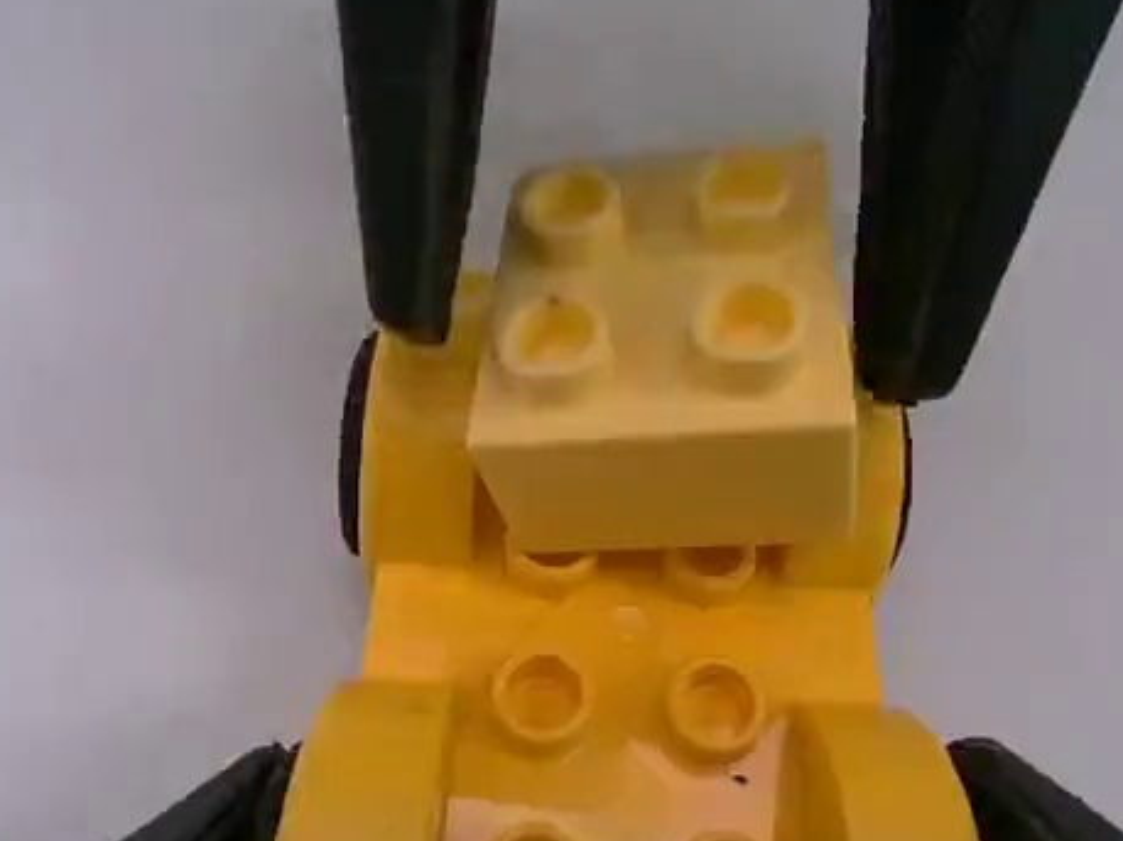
Query: Estimate the camera's range to the yellow block at (665, 391).
Result: Somewhere near 8.0 cm.
Query: What's the actual width across the yellow block at (665, 391)?
Result: About 3.2 cm, judging by the image.
